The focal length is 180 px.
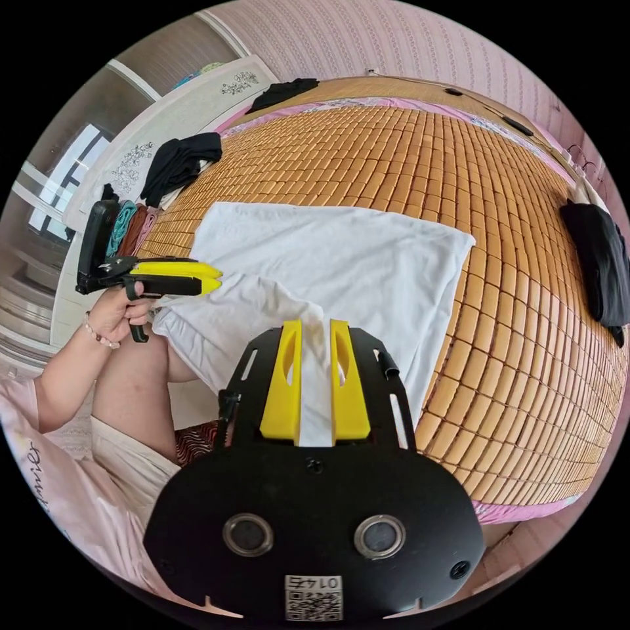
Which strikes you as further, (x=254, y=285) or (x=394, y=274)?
(x=254, y=285)

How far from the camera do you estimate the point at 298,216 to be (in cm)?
24.5

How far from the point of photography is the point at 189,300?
28.3 cm

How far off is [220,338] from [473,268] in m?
0.34

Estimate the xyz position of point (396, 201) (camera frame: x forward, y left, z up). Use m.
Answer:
(0.210, -0.115, 0.166)

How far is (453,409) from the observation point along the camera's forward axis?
0.14m

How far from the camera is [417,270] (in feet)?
0.56

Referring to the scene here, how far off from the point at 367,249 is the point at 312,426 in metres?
0.20

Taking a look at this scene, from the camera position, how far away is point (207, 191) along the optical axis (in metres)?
0.40

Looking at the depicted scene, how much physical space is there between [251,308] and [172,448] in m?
0.32

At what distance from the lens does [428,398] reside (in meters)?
0.15

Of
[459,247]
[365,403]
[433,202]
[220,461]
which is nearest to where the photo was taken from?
[220,461]

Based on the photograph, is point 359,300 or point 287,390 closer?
point 287,390

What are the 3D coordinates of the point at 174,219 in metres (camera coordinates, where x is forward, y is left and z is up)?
(0.427, 0.432, 0.316)

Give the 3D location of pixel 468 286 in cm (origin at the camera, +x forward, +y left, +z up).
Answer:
(15.7, -17.0, 3.8)

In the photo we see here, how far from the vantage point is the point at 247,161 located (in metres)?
0.38

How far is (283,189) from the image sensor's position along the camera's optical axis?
0.960ft

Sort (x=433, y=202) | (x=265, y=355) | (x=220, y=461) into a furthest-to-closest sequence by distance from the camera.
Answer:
(x=433, y=202), (x=265, y=355), (x=220, y=461)

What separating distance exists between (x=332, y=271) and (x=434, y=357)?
14.3cm

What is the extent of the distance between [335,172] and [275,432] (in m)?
0.37

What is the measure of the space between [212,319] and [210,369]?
75 mm

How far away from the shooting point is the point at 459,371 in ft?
0.47

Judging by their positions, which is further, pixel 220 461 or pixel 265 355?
pixel 265 355
